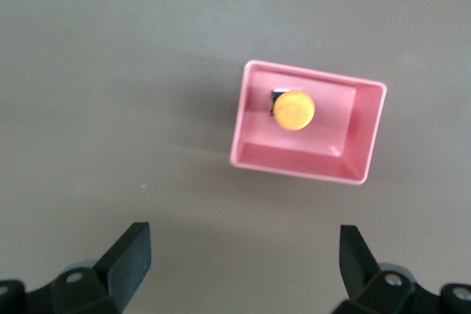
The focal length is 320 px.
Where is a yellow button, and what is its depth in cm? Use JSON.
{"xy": [294, 108], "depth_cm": 31.3}
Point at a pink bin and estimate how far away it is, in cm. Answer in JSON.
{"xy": [332, 149], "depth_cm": 40.4}
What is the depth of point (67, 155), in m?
0.391
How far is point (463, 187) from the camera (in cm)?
42.1
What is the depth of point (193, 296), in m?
0.426
